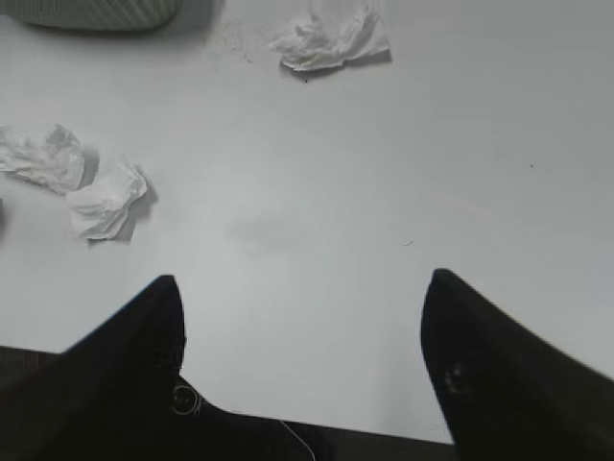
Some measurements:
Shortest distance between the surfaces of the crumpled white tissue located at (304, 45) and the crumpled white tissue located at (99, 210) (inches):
5.9 inches
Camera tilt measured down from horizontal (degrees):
76 deg
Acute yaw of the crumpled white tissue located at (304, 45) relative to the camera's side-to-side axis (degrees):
12 deg
